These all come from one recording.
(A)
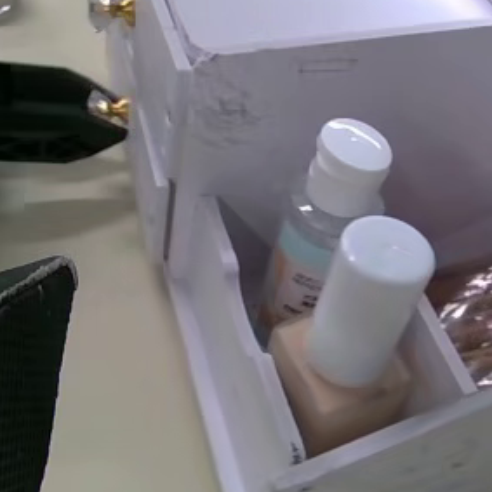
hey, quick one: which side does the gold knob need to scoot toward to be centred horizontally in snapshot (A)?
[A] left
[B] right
[B] right
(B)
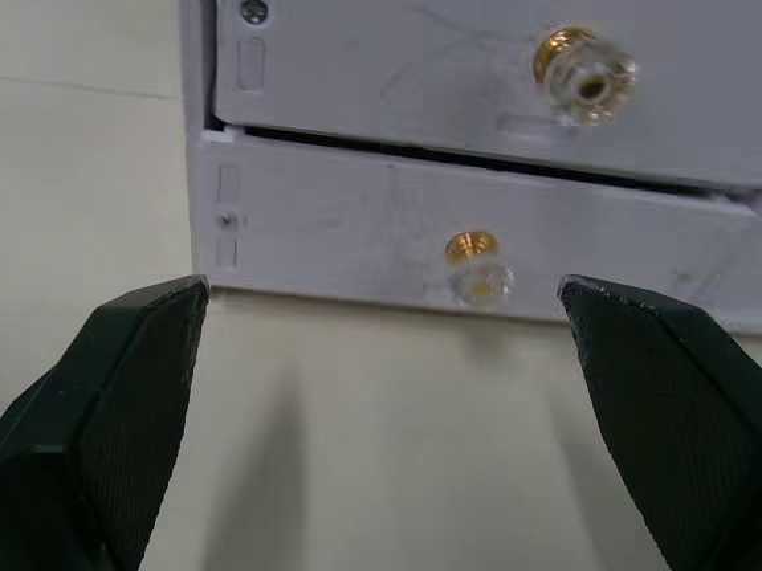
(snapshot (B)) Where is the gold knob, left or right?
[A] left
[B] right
[B] right
